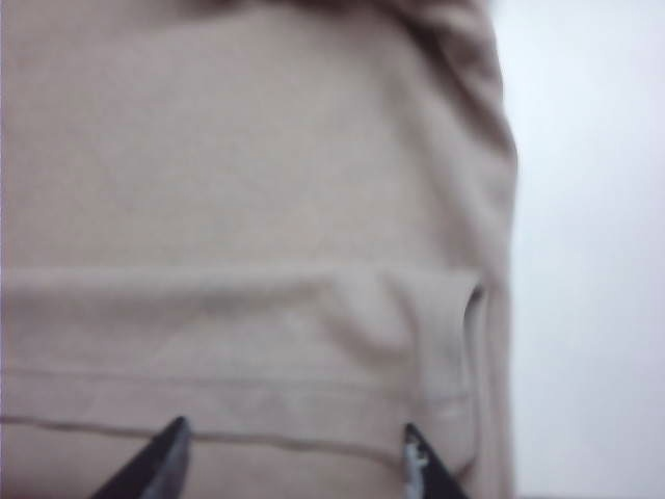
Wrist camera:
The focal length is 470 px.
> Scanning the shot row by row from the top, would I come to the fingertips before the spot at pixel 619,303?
No.
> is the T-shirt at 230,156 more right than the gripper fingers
No.
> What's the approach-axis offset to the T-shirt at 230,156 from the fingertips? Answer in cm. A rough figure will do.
~13 cm.
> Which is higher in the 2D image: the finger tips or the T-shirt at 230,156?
The T-shirt at 230,156.
